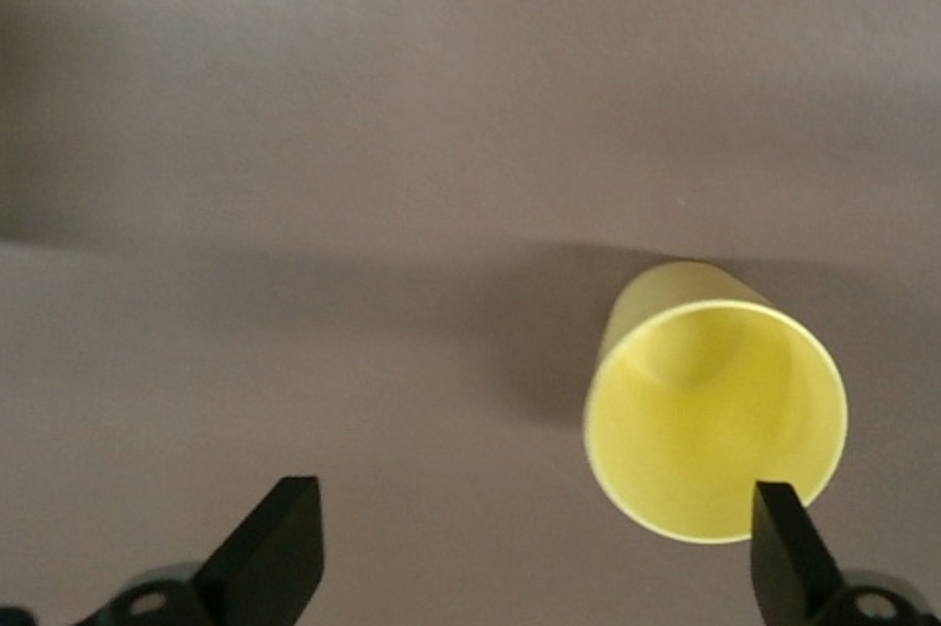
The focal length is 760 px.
Operator: Give me the side offset to the yellow cup, measured from the fingertips. Tell me briefly.
Robot: 6.1 centimetres to the right to line up with the yellow cup.
Operator: How far does the TCP still need to travel forward to reach the level of the yellow cup? Tell me briefly.
Robot: The yellow cup is 12.1 centimetres ahead.
